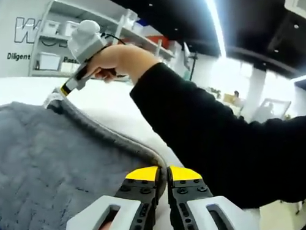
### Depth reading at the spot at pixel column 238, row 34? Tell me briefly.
Somewhere near 2.54 m.

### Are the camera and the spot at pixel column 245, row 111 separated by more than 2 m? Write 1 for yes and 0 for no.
1

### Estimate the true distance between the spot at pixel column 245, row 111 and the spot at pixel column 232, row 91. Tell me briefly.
About 0.87 m apart.

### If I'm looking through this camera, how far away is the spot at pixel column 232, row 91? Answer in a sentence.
It's about 3.97 m away.

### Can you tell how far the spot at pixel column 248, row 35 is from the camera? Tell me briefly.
Roughly 2.31 m from the viewpoint.

